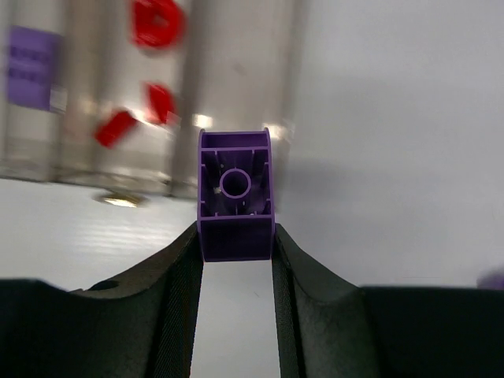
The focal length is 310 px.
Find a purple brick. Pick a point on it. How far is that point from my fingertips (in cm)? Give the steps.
Where the fingertips would meet: at (238, 227), depth ≈ 14.9 cm
Purple brick: at (32, 47), depth ≈ 23.7 cm
Ahead = object depth - fingertip depth = 23.7 - 14.9 = 8.8 cm
Right of the fingertips ≈ -16.3 cm
Down from the fingertips ≈ -12.9 cm
Straight-line distance = sqrt(ahead^2 + right^2 + down^2) = sqrt(8.8^2 + (-16.3)^2 + (-12.9)^2) = 22.6 cm
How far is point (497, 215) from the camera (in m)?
0.303
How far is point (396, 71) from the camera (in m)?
0.278
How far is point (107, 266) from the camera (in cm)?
28.4
